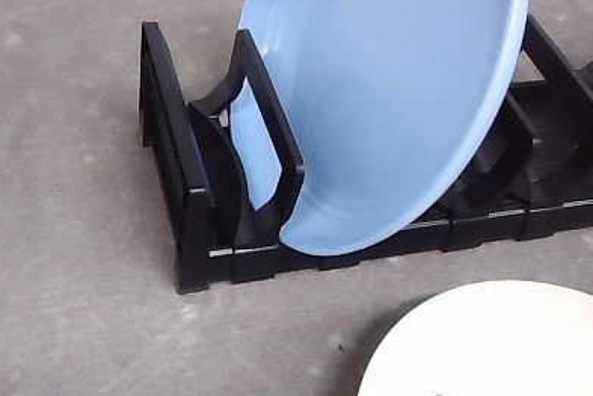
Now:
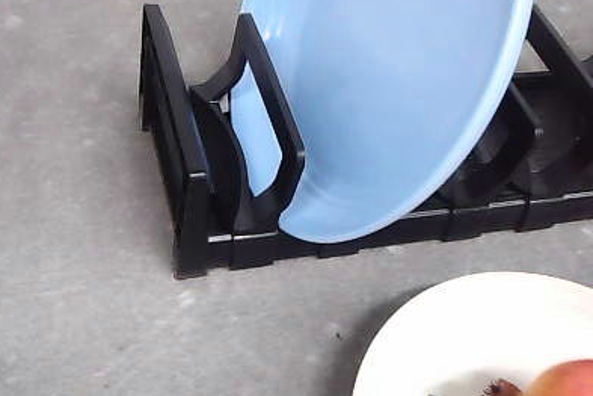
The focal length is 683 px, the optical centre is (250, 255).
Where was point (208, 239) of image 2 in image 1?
[210, 253]
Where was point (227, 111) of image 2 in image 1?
[226, 125]
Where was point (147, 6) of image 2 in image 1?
[145, 24]
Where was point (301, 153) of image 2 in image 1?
[300, 166]
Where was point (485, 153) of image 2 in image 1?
[484, 163]
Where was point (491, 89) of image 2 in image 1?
[487, 101]
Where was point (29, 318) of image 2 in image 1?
[32, 335]
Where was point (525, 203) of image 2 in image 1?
[525, 212]
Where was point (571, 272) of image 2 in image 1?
[572, 280]
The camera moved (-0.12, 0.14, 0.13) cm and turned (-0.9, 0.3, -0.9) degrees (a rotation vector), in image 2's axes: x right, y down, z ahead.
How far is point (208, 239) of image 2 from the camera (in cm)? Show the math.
Match in image 1: (210, 253)
Lens distortion: small
Corrected for the turn = (210, 253) rotated by (0.9, -0.3, 0.9) degrees = (207, 242)
Disparity in y = 242 - 239 = 3 px, too small to triangulate
Depth by eye ≈ 34.7 cm
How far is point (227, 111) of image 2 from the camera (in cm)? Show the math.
Match in image 1: (226, 125)
Lens distortion: small
Corrected for the turn = (226, 125) rotated by (0.9, -0.3, 0.9) degrees = (224, 113)
Disparity in x = 224 - 227 = -3 px, too small to triangulate
Depth by eye ≈ 39.5 cm
